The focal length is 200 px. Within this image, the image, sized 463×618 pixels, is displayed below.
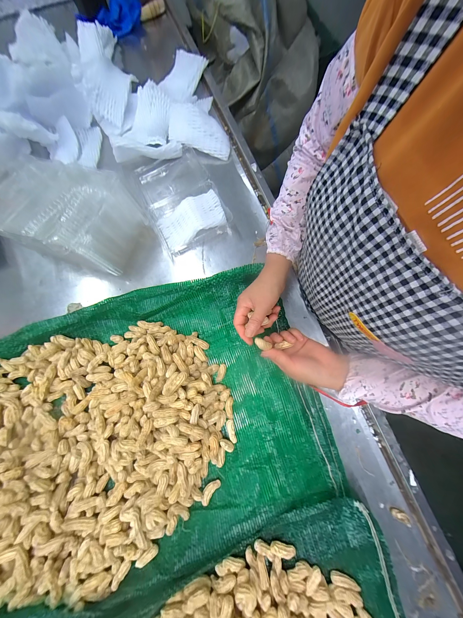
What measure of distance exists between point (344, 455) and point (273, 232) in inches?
17.17

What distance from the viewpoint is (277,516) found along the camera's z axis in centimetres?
34.8

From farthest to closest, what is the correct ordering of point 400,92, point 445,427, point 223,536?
point 223,536 > point 445,427 > point 400,92

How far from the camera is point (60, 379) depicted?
397mm

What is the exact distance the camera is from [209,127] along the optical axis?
0.495m

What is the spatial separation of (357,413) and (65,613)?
592 millimetres

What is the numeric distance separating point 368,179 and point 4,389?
669mm

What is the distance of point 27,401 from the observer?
40.0 cm

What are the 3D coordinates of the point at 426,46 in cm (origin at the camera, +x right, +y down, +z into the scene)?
(12.5, -16.8, 12.9)

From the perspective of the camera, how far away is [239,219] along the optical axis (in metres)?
0.499

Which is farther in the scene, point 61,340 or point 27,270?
point 27,270

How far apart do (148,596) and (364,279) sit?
0.567m

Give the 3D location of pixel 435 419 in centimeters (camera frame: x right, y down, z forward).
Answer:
(25.8, 13.9, 25.4)

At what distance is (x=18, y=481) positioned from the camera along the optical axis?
340 millimetres

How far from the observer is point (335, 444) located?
1.268ft

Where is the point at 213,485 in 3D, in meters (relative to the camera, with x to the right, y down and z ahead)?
(-0.033, 0.323, 0.368)

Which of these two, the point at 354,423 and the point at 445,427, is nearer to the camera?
the point at 445,427

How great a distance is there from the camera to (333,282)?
24.2 cm

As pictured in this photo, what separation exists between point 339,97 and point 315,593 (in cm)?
69.3

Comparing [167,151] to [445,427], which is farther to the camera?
[167,151]

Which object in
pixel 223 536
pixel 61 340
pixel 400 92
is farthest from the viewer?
pixel 61 340

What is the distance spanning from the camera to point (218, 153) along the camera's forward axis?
524 millimetres

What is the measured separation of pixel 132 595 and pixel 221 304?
50.4 centimetres
